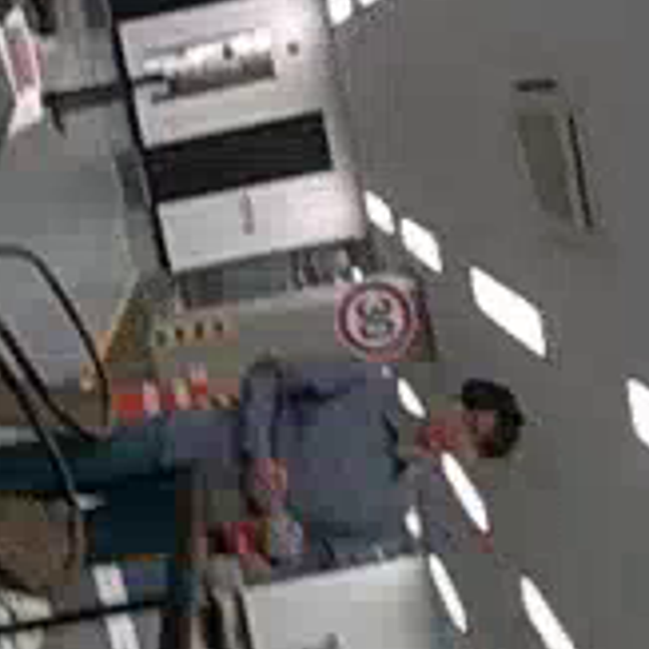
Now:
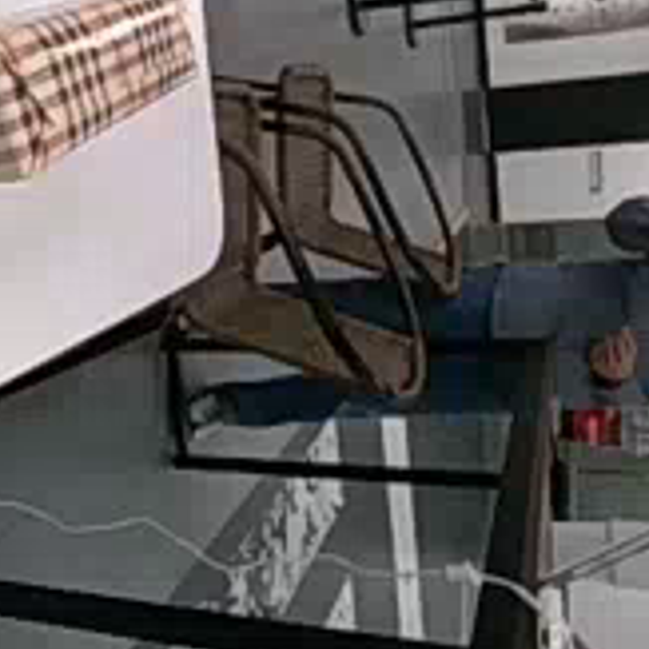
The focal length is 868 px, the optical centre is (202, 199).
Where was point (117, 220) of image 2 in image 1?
out of view
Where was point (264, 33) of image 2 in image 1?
out of view
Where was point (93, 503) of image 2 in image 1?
out of view
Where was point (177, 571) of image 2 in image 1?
out of view
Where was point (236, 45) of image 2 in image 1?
out of view
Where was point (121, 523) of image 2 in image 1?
out of view
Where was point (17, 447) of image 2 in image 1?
out of view
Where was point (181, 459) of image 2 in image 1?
out of view
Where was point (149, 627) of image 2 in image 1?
out of view
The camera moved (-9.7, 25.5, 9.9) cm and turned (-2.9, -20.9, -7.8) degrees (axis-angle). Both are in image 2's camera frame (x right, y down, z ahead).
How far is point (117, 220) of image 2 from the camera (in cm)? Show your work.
Match in image 1: out of view, so can't triangulate
Depth ≈ 43.8 cm
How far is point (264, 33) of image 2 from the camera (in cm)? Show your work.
Match in image 1: out of view, so can't triangulate
Depth ≈ 317.2 cm
